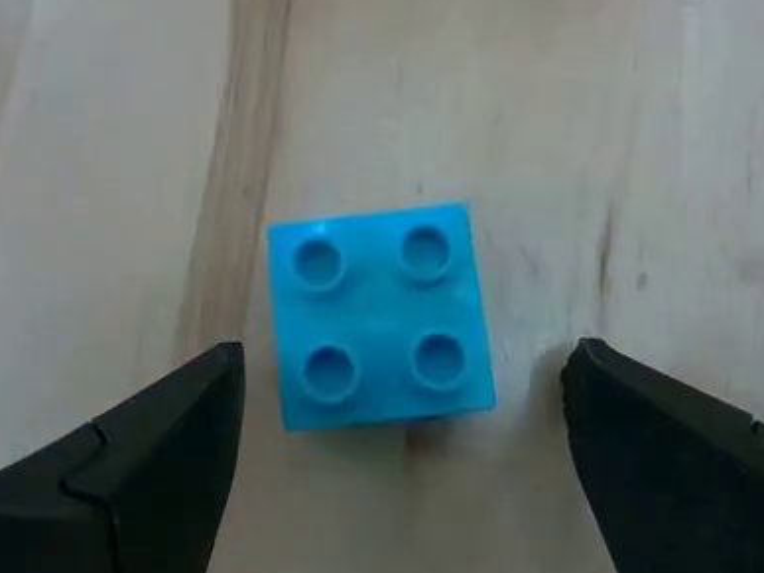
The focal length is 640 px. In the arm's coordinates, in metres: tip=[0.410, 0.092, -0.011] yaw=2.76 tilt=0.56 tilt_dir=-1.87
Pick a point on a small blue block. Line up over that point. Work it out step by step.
Small blue block: pixel (381, 343)
Going straight down, the gripper lands at: (405, 365)
Offset right in the image ≈ -0.003 m
Offset up in the image ≈ 0.003 m
Image right, in the arm's axes = (cos(yaw), sin(yaw)) = (cos(2.76), sin(2.76)) = (-0.928, 0.372)
Image up, in the arm's axes = (-sin(yaw), cos(yaw)) = (-0.372, -0.928)
Move = offset right × image right + offset up × image up = -0.003 × (-0.928, 0.372) + 0.003 × (-0.372, -0.928) = (0.002, -0.004) m
New position = tip + move = (0.410, 0.092) + (0.002, -0.004) = (0.412, 0.088) m
Distance to move = √(0.002² + (-0.004)²) = 0.004 m
Lined up before moving (within 0.02 m)? 0.004 < 0.02, so yes
